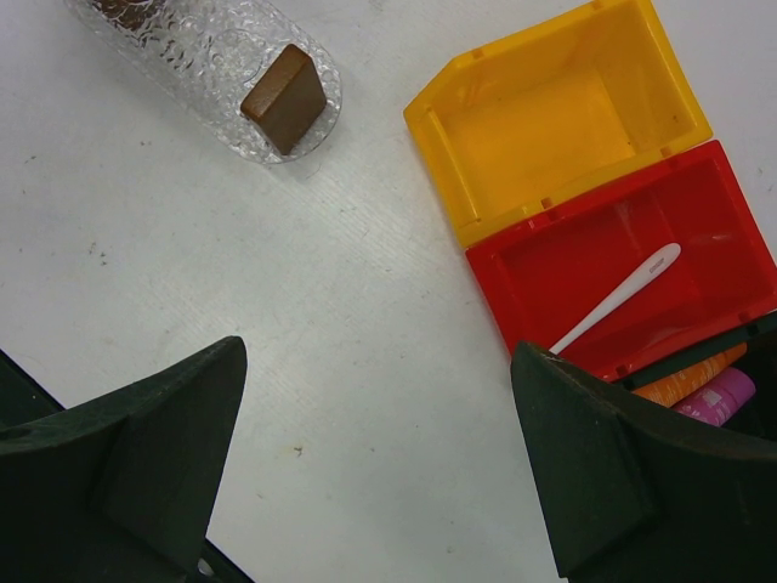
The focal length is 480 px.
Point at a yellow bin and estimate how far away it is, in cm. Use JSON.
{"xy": [576, 102], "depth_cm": 39.7}
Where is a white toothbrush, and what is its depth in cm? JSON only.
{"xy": [659, 261], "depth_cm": 37.5}
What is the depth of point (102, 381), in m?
0.403
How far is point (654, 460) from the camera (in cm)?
7.1
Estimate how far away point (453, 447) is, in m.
0.390
